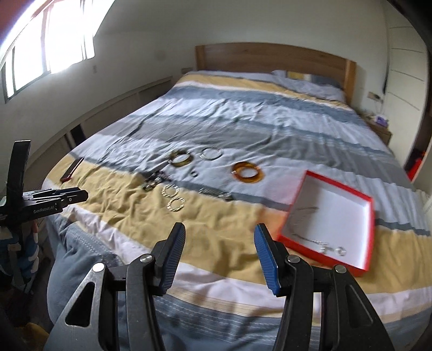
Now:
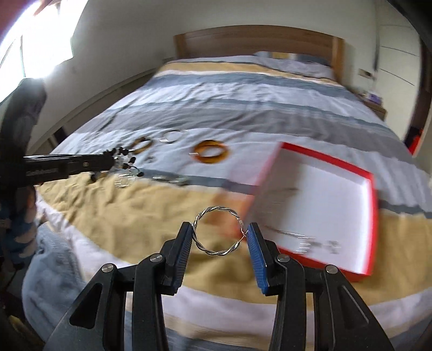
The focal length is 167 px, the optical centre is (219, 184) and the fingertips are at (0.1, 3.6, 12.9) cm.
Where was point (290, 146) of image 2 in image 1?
[312, 174]
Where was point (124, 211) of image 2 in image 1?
[177, 218]
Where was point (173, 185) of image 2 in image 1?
[220, 199]
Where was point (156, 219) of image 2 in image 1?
[209, 227]
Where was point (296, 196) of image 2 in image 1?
[316, 213]
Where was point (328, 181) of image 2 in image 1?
[339, 203]
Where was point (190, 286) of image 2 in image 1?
[241, 279]
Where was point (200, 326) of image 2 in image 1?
[255, 306]
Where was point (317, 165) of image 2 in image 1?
[331, 189]
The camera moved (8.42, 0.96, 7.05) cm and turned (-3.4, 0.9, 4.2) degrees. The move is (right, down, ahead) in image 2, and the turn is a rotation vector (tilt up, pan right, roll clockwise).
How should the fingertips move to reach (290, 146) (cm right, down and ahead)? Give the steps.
Match in image 1: (312, 174)
Lens distortion: too large to triangulate
Depth ≈ 29.9 cm
Right of the camera ≈ 13.9 cm
Down from the camera ≈ -7.3 cm
From the fingertips = (right, down, depth) - fingertips = (13.9, -7.3, 29.9) - (0.1, 3.6, 12.9) = (13.8, -10.9, 17.0) cm
If I closed now, would that point be between the fingertips? no
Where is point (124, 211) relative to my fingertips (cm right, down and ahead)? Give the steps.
Match in image 1: (177, 218)
Lens distortion: too large to triangulate
Depth ≈ 26.5 cm
Right of the camera ≈ -17.2 cm
Down from the camera ≈ 4.9 cm
From the fingertips = (right, down, depth) - fingertips = (-17.2, 4.9, 26.5) - (0.1, 3.6, 12.9) = (-17.3, 1.3, 13.6) cm
If I closed now, would that point be between the fingertips? no
